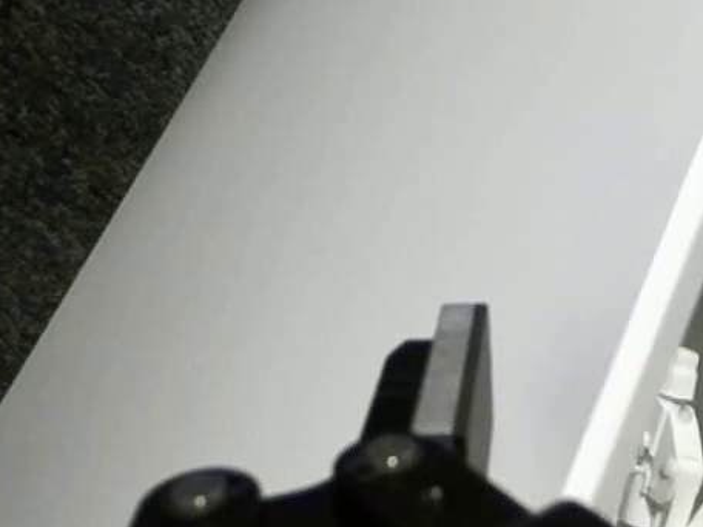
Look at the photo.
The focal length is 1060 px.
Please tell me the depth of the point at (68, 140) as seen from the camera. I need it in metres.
0.754 metres
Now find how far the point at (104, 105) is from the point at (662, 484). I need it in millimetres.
487 millimetres
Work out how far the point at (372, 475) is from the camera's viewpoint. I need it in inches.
4.5 inches
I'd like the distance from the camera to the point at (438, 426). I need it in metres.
0.127 metres
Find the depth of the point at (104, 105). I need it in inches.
30.0 inches
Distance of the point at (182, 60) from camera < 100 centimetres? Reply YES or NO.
YES
